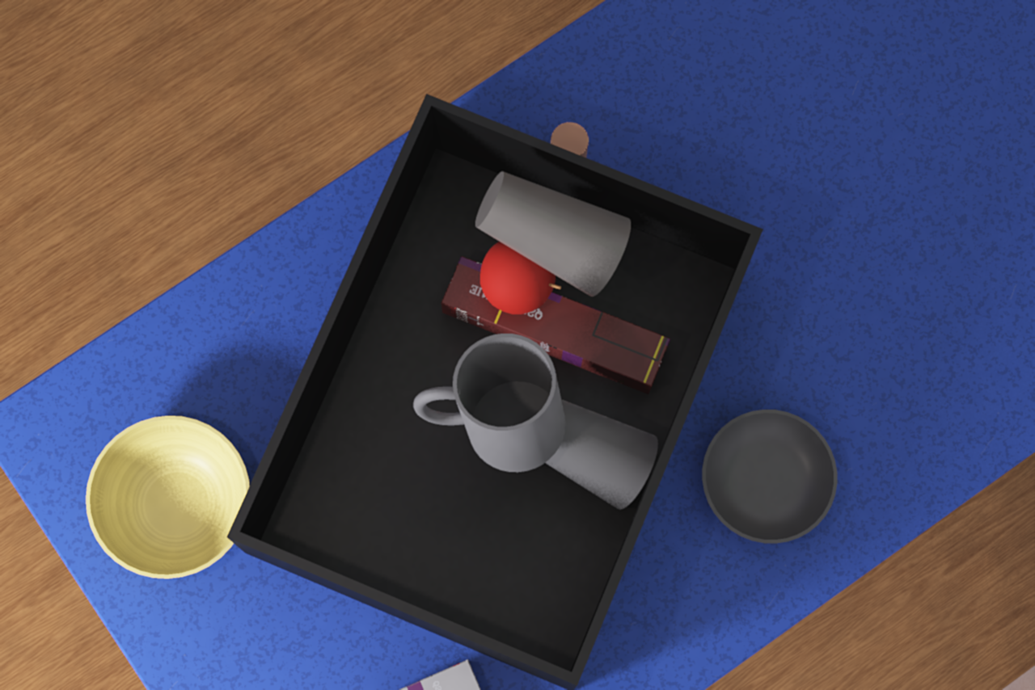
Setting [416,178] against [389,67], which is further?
[389,67]

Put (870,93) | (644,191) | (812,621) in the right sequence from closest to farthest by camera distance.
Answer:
(644,191)
(870,93)
(812,621)

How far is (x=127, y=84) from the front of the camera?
8.272ft

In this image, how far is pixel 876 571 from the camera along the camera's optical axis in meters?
2.401

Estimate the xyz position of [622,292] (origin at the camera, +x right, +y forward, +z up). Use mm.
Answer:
(91, 1755, 45)

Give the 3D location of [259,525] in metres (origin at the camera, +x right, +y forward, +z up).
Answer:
(-0.214, 1.673, -0.150)

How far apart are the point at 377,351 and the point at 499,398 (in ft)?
0.487

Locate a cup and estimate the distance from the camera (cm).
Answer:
[555, 231], 161.0 cm

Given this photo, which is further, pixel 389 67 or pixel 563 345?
pixel 389 67

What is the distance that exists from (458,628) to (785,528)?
308 millimetres

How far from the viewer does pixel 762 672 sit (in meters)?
2.375

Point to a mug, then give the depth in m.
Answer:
(504, 398), 1.646 m

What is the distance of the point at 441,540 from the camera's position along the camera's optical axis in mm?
1709

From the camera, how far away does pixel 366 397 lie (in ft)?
5.688

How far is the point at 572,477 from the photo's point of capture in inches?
65.68

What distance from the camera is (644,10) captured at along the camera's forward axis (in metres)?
1.812

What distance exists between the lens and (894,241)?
5.803ft

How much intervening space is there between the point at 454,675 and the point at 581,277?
0.345 m

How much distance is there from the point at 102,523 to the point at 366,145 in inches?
36.75
